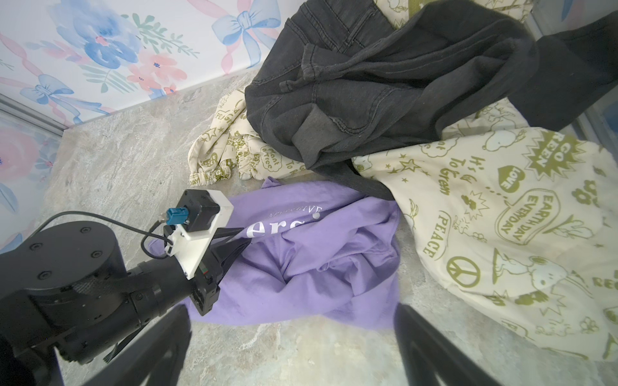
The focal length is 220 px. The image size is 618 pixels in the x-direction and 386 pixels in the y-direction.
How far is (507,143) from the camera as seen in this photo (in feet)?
0.791

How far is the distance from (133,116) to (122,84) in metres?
0.075

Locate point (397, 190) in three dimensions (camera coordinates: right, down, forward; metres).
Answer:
(0.124, -0.002, 0.258)

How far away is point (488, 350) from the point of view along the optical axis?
249mm

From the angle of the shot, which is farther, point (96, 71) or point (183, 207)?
point (96, 71)

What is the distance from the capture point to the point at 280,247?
12.95 inches

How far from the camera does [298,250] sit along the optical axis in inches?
12.20

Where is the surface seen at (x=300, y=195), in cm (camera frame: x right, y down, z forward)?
(1.0, 0.4, 32.8)

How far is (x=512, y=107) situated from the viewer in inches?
9.82

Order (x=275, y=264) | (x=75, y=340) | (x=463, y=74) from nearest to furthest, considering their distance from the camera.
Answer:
1. (x=75, y=340)
2. (x=463, y=74)
3. (x=275, y=264)

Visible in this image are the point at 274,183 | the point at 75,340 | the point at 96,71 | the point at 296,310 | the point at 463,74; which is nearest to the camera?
the point at 75,340

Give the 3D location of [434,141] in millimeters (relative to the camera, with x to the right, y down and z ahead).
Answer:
(169, -58, 261)

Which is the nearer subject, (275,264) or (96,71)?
(275,264)

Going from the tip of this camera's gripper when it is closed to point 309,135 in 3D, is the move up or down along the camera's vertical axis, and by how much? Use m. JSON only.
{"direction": "up", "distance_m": 0.122}

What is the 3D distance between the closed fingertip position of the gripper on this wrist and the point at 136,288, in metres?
0.189

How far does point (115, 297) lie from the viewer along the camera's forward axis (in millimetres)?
182

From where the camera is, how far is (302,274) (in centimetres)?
29.6

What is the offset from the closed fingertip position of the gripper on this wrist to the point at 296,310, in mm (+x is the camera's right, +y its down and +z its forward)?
(6, 100, 200)

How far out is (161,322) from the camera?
8.1cm

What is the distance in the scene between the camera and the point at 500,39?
23.3 centimetres

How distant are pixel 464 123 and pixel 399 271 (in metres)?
0.193

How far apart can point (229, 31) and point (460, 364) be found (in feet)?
1.832

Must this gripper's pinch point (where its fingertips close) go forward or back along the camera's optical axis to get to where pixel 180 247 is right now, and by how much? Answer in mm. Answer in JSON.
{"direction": "forward", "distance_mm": 144}

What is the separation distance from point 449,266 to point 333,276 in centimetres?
13.8

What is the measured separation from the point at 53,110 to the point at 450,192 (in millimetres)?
972

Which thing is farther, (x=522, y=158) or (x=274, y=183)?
(x=274, y=183)
